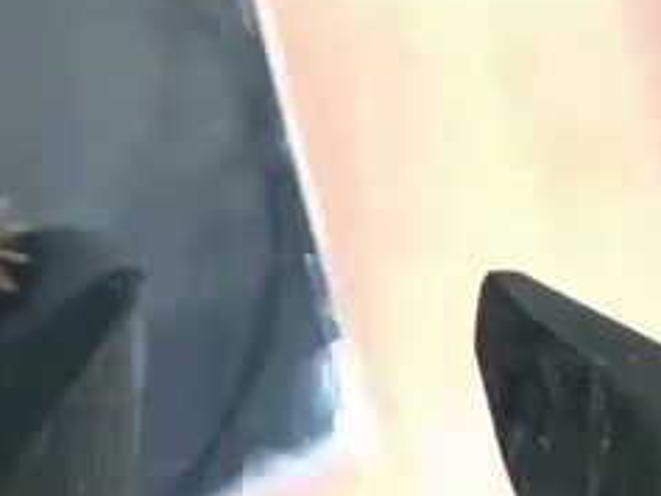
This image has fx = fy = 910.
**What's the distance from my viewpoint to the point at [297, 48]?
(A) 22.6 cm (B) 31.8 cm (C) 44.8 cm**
(A) 22.6 cm

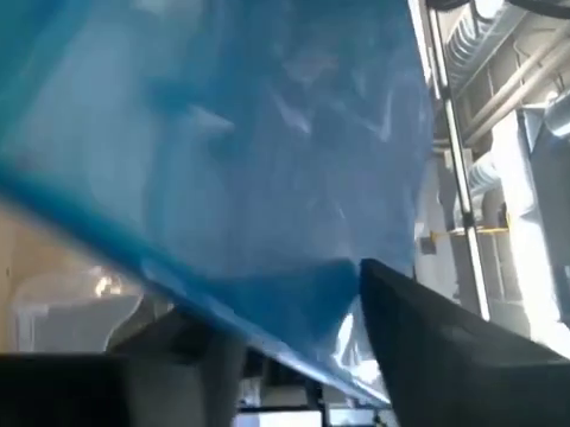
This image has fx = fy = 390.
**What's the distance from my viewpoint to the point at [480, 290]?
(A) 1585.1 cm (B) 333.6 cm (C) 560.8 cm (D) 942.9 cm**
(B) 333.6 cm

